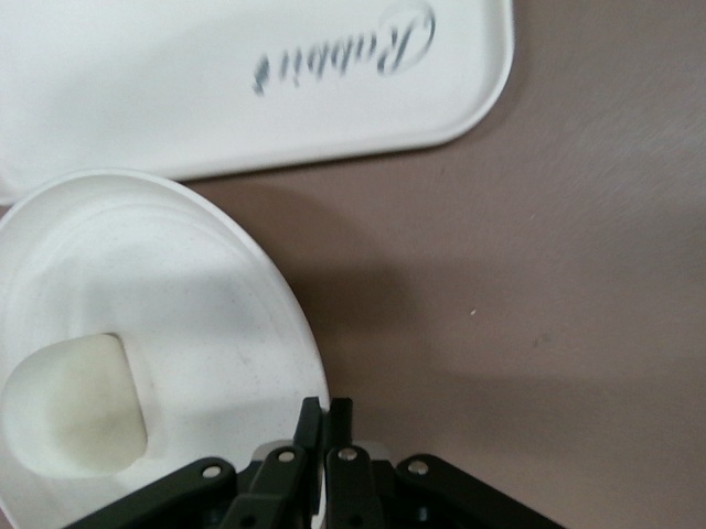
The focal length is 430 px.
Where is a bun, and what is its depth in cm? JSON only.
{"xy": [77, 409], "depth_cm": 17.6}
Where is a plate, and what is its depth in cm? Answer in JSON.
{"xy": [166, 265], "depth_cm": 19.6}
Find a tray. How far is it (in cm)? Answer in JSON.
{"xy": [221, 77], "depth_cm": 20.1}
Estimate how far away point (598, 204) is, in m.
0.166
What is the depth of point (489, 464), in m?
0.188
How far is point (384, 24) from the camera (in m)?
0.179
